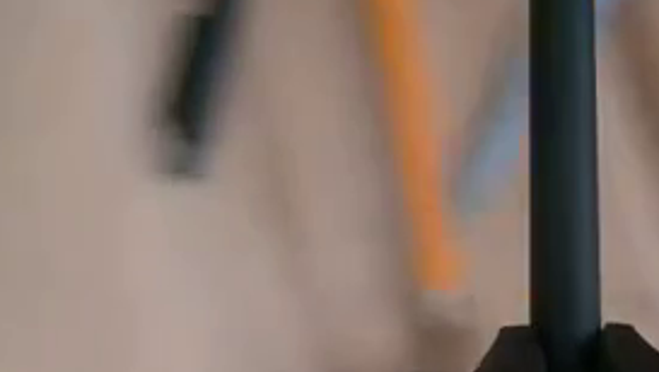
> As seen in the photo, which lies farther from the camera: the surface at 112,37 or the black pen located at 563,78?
The surface at 112,37.
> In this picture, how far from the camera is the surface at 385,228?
19.9 centimetres.
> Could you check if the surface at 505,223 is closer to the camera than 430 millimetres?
Yes.
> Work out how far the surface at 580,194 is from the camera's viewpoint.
9.8 centimetres.
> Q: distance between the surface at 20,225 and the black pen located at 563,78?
15.4 centimetres.
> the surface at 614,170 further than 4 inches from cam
Yes.
